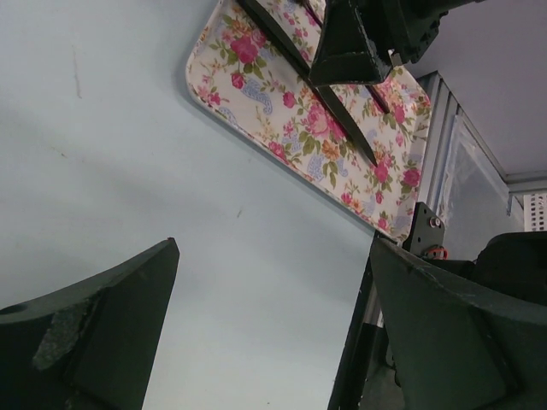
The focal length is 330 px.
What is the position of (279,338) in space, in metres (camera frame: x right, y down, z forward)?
(0.003, 0.111, 0.281)

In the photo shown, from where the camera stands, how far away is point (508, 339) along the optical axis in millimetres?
61

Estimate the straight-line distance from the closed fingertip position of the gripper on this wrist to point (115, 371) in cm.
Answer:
7.6

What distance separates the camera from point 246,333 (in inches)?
10.32

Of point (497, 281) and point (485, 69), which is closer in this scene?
point (497, 281)

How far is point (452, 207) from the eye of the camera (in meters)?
0.480

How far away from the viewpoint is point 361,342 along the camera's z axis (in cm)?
34.9

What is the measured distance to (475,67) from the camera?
0.469 meters

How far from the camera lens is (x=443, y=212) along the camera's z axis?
46.0 centimetres

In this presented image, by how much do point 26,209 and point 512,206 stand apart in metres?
0.733

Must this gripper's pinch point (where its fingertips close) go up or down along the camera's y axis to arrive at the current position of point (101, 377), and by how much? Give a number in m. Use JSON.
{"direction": "down", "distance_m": 0.027}

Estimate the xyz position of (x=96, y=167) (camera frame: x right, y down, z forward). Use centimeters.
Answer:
(-11.3, -2.5, 20.8)

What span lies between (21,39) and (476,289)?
25.4 cm

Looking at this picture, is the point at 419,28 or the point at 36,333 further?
the point at 419,28

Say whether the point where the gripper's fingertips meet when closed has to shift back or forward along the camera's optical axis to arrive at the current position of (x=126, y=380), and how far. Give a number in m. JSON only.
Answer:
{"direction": "back", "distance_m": 0.049}

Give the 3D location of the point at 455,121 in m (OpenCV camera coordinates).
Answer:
(0.276, -0.132, 0.510)

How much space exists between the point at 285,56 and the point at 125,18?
0.138 m

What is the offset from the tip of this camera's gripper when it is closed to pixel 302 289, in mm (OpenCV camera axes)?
(25, 56, 151)

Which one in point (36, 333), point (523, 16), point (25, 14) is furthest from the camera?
point (523, 16)

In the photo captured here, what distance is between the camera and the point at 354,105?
36.4 centimetres

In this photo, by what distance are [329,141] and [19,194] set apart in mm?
255

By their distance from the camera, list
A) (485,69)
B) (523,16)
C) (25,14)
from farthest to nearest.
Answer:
1. (485,69)
2. (523,16)
3. (25,14)

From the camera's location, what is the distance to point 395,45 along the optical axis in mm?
222

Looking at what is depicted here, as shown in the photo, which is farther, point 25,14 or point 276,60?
point 276,60

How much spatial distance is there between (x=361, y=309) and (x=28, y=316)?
1.088 ft

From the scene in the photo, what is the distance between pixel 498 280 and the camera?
0.290m

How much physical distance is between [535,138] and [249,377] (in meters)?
0.583
